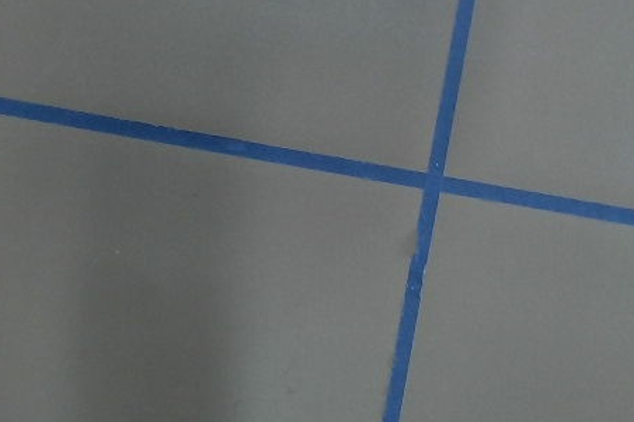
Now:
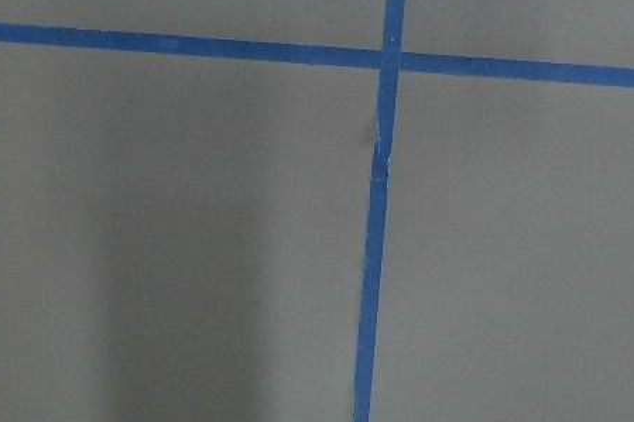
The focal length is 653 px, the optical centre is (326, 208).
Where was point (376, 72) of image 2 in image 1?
[419, 191]
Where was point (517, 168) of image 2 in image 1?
[536, 289]
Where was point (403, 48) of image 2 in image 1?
[445, 173]
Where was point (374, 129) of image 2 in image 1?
[414, 242]
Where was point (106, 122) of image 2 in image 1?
[170, 212]
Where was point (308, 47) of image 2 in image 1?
[362, 163]
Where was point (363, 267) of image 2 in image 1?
[392, 366]
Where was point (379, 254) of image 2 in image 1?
[407, 355]
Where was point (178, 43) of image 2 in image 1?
[245, 147]
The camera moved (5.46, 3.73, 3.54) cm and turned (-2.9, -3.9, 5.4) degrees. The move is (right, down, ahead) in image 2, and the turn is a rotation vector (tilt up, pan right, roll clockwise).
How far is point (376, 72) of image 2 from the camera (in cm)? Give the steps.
Match in image 1: (419, 191)
Lens distortion: small
Corrected for the turn = (419, 191) rotated by (2.9, 3.9, -5.4) degrees = (462, 147)
Disparity in x = 462 - 376 = 86 px
Pixels from centre = 462 - 326 = 136 px
Depth = (focal length × move right - pixels from centre × move ahead) / disparity = (653 × 5.46 - 136 × 3.54) / 86 = (3565.38 - 481.44) / 86 = 3083.94 / 86 = 35.9 cm
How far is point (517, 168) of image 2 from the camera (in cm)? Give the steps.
Match in image 1: (536, 289)
Lens distortion: small
Corrected for the turn = (536, 289) rotated by (2.9, 3.9, -5.4) degrees = (590, 235)
Disparity in x = 590 - 517 = 73 px
Pixels from centre = 590 - 326 = 264 px
Depth = (focal length × move right - pixels from centre × move ahead) / disparity = (653 × 5.46 - 264 × 3.54) / 73 = (3565.38 - 934.56) / 73 = 2630.82 / 73 = 36.0 cm
